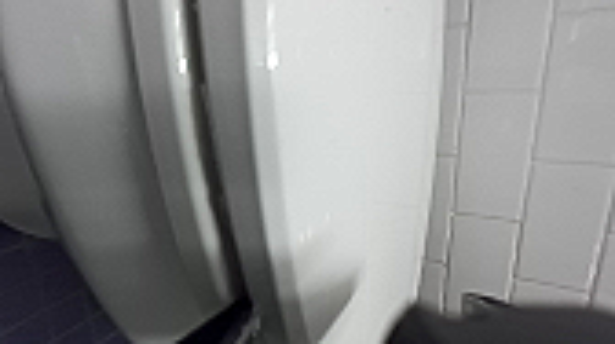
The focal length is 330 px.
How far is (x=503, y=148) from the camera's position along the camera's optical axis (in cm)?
41.9

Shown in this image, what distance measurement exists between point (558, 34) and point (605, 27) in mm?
41

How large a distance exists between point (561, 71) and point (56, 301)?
2.398 ft

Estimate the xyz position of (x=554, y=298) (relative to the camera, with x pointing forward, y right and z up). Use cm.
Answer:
(42.5, 32.8, -15.3)

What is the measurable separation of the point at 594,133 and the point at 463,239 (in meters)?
0.198

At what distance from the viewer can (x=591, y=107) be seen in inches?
14.53

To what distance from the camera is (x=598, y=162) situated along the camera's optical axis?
1.234ft

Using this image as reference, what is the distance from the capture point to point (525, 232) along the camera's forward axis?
42.6 centimetres

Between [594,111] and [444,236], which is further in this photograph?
[444,236]

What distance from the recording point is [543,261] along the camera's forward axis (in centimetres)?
42.2

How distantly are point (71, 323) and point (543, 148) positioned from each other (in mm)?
700

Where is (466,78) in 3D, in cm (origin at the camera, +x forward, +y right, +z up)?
(42.4, 21.2, 13.3)

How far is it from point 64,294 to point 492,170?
0.633 metres

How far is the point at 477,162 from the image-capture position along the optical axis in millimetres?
438

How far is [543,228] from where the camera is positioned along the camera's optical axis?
1.363 feet

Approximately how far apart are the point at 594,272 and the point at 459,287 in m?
0.158

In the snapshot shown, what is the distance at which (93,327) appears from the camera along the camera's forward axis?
0.522 m

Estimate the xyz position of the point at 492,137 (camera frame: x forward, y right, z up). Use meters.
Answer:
(0.423, 0.245, 0.057)

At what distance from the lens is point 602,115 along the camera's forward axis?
36.6cm

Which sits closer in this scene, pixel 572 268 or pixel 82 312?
pixel 572 268
